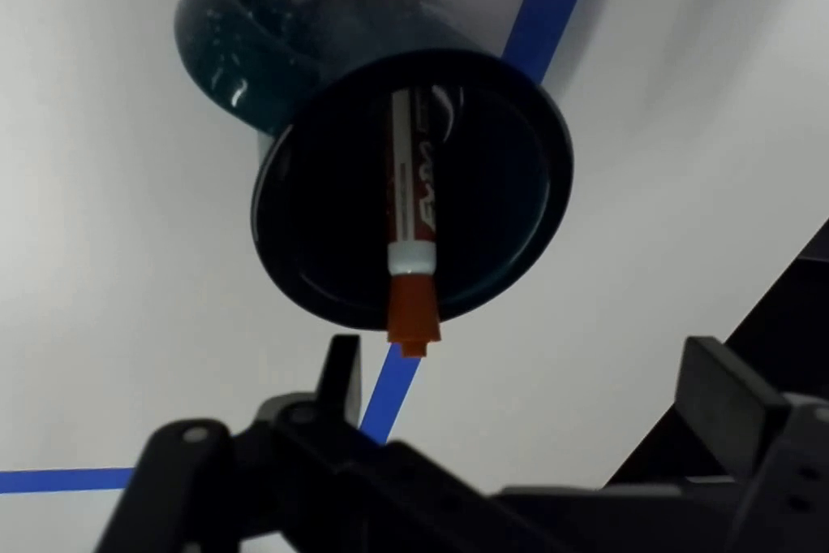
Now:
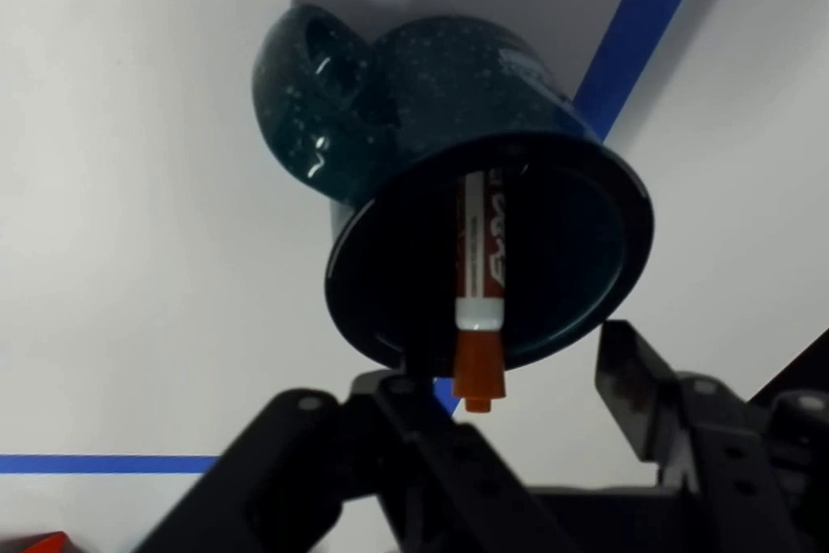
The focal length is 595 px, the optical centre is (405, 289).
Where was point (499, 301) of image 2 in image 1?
[430, 245]
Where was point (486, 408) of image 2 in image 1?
[421, 352]
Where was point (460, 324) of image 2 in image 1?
[393, 269]
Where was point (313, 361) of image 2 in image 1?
[252, 354]
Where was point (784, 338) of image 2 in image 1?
[712, 318]
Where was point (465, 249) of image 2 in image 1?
[395, 195]
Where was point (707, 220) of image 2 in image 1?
[630, 195]
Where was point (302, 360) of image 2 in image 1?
[241, 352]
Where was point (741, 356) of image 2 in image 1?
[674, 338]
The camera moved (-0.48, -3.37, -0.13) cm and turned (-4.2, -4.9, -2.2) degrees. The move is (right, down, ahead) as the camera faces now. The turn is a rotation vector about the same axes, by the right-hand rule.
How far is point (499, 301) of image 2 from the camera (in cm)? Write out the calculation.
In image 1: (430, 245)
Lens distortion: small
Corrected for the turn = (430, 245) rotated by (4.2, 4.9, 2.2) degrees = (484, 202)
Shift in y = 202 - 301 = -99 px
Pixels from centre = 202 - 289 = -87 px
Depth = (focal length * move down - pixels from centre * move ahead) / shift = (595 * (-3.37) - (-87) * (-0.13)) / (-99) = (-2005.15 - 11.31) / (-99) = -2016.46 / (-99) = 20.4 cm
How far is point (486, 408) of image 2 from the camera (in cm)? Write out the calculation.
In image 1: (421, 352)
Lens distortion: small
Corrected for the turn = (421, 352) rotated by (4.2, 4.9, 2.2) degrees = (470, 310)
Shift in y = 310 - 408 = -98 px
Pixels from centre = 310 - 289 = 21 px
Depth = (focal length * move down - pixels from centre * move ahead) / shift = (595 * (-3.37) - 21 * (-0.13)) / (-98) = (-2005.15 - (-2.73)) / (-98) = -2002.42 / (-98) = 20.4 cm
